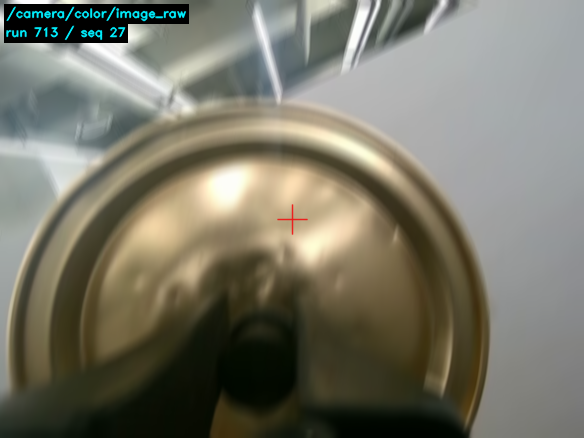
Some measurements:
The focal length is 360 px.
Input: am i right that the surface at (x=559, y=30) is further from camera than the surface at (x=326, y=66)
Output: No
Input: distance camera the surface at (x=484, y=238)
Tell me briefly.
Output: The camera is separated from the surface at (x=484, y=238) by 0.45 m.
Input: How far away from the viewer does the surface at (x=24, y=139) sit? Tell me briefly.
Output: The distance from the camera to the surface at (x=24, y=139) is 2.13 m.
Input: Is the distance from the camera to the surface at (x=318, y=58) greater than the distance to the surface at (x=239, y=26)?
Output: Yes
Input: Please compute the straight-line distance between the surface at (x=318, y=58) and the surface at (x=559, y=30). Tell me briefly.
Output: From the surface at (x=318, y=58) to the surface at (x=559, y=30) it is 3.55 m.
